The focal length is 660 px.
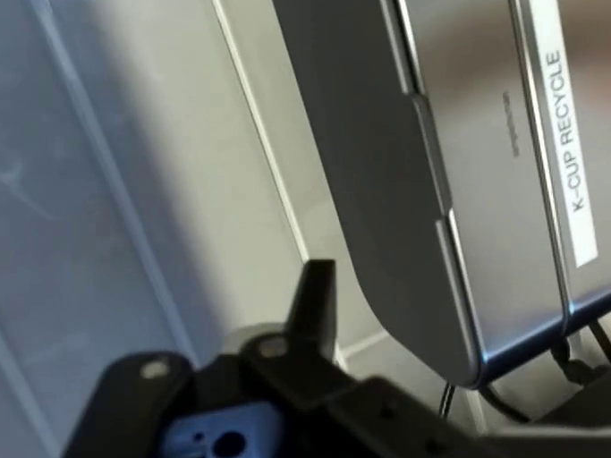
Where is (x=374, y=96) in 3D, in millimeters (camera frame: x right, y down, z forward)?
(27, -52, 253)

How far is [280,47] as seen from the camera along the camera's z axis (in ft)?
1.575

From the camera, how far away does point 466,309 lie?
262 millimetres

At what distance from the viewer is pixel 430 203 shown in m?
0.245

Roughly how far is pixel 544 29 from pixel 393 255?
11.9 centimetres

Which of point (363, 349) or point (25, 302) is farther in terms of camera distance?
point (363, 349)

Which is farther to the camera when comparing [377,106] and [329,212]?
[329,212]

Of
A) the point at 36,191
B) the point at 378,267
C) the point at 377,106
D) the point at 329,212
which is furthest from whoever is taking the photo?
the point at 329,212

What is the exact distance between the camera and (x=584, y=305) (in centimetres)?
28.3

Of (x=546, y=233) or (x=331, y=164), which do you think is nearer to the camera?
(x=546, y=233)

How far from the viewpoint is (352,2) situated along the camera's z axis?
24.0 cm

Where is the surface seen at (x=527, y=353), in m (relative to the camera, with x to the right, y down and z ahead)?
(0.097, 0.055, 0.279)

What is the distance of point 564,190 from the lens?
0.261 meters

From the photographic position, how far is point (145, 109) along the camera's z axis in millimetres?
456

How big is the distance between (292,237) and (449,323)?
249mm

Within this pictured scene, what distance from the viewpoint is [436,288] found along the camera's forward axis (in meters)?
0.272

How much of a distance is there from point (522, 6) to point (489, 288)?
0.110 m

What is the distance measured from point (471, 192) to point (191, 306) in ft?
0.965

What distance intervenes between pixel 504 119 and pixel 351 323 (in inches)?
12.87

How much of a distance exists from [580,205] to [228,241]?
0.284 metres

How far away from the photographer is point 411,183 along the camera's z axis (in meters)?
0.253

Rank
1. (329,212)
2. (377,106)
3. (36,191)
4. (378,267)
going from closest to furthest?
(377,106), (378,267), (36,191), (329,212)

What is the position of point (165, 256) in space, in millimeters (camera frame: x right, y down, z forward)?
(-97, 19, 478)
